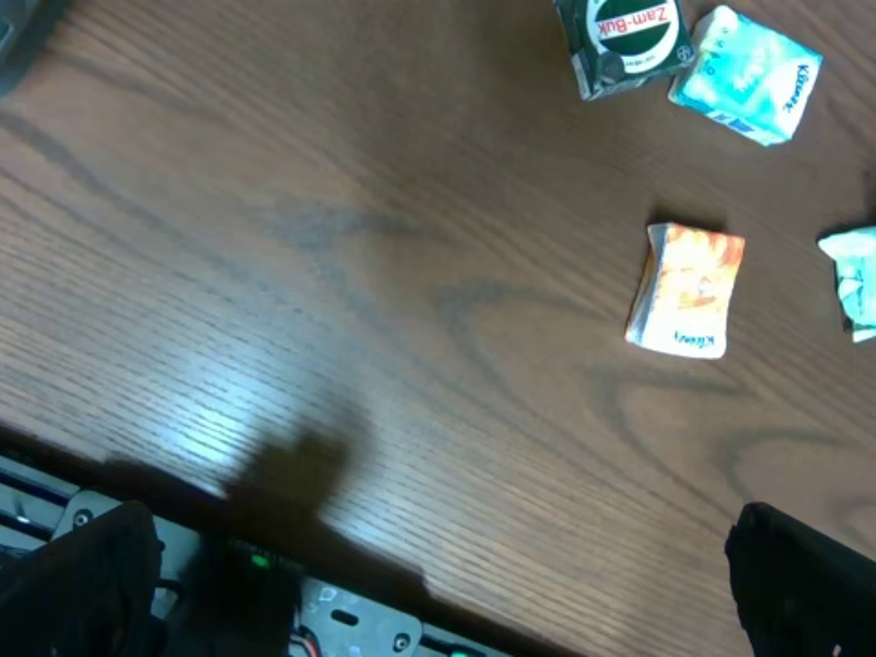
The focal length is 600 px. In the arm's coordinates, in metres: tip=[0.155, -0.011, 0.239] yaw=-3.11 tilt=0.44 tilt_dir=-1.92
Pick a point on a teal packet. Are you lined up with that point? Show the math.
Teal packet: at (749, 83)
Going straight down, the gripper lands at: (361, 365)
Gap right in the picture ~ 0.217 m
Gap up in the picture ~ 0.166 m
Picture right, in the arm's axes = (cos(yaw), sin(yaw)) = (cos(-3.11), sin(-3.11)) = (-1.000, -0.032)
Picture up, in the arm's axes = (-sin(yaw), cos(yaw)) = (0.032, -1.000)
Move = gap right * picture right + gap up * picture up = 0.217 * (-1.000, -0.032) + 0.166 * (0.032, -1.000) = (-0.212, -0.173) m
New position = tip + move = (0.155, -0.011) + (-0.212, -0.173) = (-0.057, -0.184) m
Length of the move = sqrt((-0.212)**2 + (-0.173)**2) = 0.274 m
Lined up (within 0.02 m)? 0.274 >= 0.02, so no
